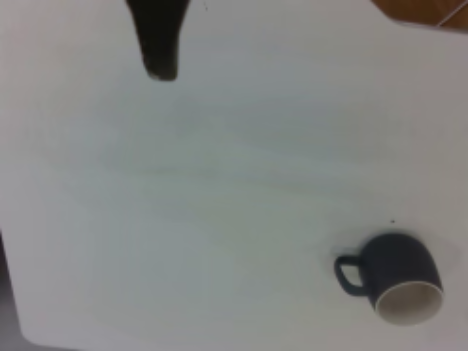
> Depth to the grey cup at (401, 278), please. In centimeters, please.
about 51.5 centimeters
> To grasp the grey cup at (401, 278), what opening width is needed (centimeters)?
about 9.3 centimeters
